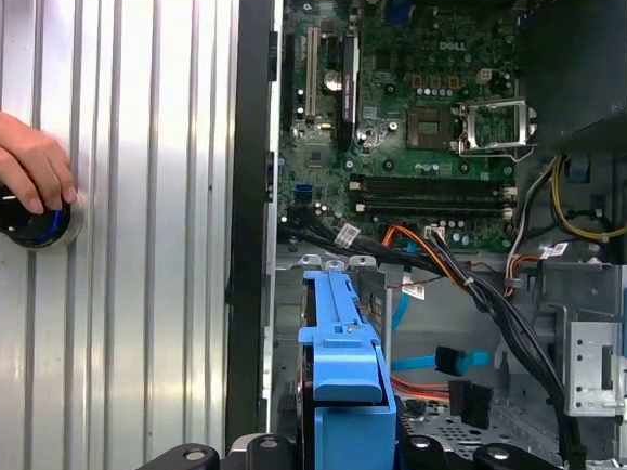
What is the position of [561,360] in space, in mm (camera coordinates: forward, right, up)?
(309, 181, -91)

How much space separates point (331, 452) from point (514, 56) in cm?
44.2

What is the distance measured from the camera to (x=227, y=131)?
0.442m

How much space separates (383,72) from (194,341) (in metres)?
0.327

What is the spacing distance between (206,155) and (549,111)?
32.4 cm

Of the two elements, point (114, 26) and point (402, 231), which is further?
point (114, 26)

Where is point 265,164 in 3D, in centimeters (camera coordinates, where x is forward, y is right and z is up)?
(26.4, -2.9, 4.3)

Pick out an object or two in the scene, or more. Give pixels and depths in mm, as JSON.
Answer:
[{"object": "slatted table", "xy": [129, 310], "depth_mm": 428}]

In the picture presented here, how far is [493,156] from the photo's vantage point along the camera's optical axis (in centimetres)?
41.6

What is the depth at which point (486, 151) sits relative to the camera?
41.9 cm

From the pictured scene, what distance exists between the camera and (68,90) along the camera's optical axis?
1.438ft

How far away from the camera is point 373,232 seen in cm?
41.2

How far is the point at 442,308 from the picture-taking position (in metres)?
0.432

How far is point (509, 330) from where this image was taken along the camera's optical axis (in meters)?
0.322

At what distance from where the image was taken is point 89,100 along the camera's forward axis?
0.438 m

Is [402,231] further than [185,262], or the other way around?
[185,262]

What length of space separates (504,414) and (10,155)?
48.4cm
